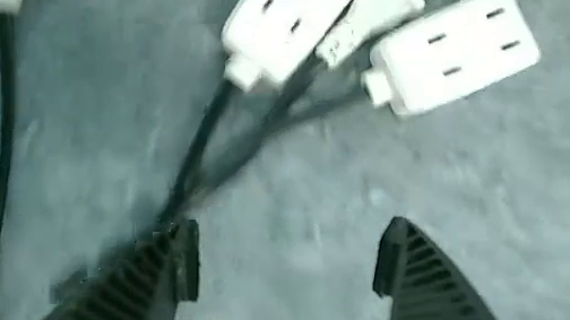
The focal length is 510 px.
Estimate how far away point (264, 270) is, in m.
0.188
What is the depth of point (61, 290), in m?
0.188
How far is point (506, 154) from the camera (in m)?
0.191
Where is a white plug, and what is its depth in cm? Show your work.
Location: (472, 44)
Opposite edges: (367, 91), (524, 20)
Size in pixels = sqrt((524 - 367)^2 + (91 - 20)^2) = 172 px
Physical size: about 6.1 cm
Distance from the camera = focal length * physical size / size in pixels = 510 * 6.1 / 172 = 18.1 cm
